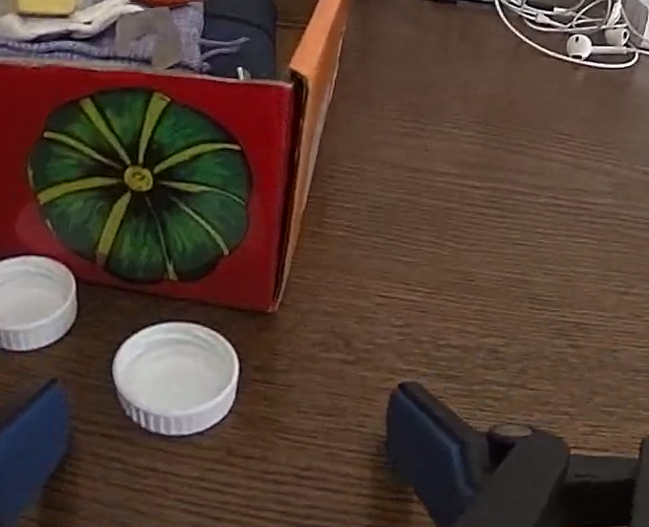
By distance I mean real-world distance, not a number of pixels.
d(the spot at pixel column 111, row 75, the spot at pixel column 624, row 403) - 161 mm
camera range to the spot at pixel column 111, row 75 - 153 mm
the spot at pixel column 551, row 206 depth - 262 mm
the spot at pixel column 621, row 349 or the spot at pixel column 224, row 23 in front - the spot at pixel column 621, row 349
